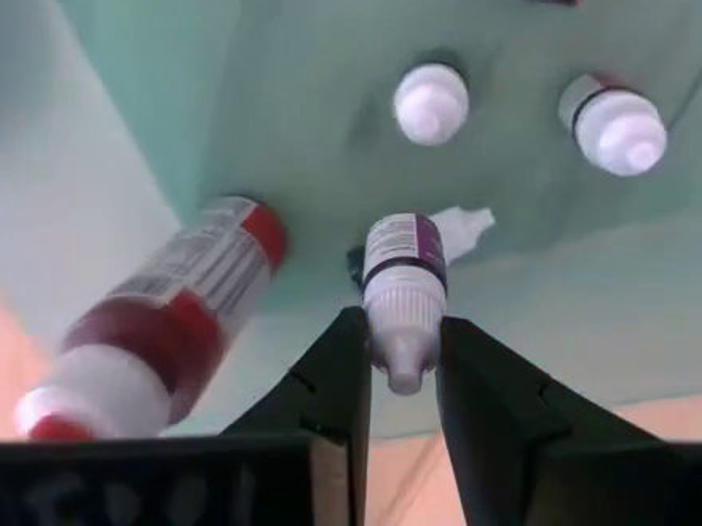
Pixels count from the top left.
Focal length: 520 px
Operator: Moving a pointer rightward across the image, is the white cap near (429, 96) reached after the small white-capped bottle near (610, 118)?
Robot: No
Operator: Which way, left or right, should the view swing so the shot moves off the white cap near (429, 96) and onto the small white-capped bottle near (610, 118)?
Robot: Right
